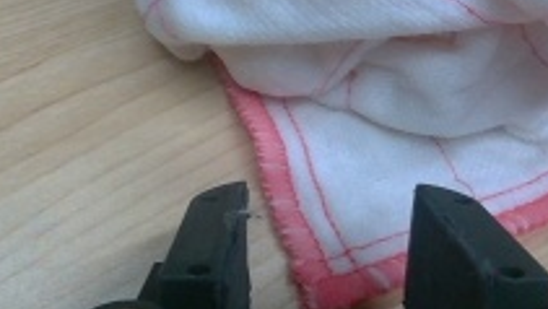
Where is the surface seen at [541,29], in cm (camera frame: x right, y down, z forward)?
(5.6, -2.6, 12.0)

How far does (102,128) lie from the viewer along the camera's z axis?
132mm

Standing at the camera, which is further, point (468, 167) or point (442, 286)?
point (468, 167)

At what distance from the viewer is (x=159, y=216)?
12.0cm

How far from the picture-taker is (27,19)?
151 millimetres

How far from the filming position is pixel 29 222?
4.59 inches

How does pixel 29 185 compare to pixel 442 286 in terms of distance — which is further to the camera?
pixel 29 185

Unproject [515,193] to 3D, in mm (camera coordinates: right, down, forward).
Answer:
(56, 9, 130)

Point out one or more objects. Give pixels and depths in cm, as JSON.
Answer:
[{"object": "cloth", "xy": [455, 58], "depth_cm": 12.0}]

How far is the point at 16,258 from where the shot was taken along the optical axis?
11.2cm

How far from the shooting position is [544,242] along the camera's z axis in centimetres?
12.5

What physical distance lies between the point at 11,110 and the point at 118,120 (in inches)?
0.98

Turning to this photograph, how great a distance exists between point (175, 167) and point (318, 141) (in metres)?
0.034

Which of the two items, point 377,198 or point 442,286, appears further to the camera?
point 377,198

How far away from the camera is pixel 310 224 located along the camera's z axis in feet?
0.395

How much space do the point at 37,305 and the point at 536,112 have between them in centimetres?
12.0

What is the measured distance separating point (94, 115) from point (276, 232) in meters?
0.052

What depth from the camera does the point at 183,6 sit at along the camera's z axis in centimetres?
12.0
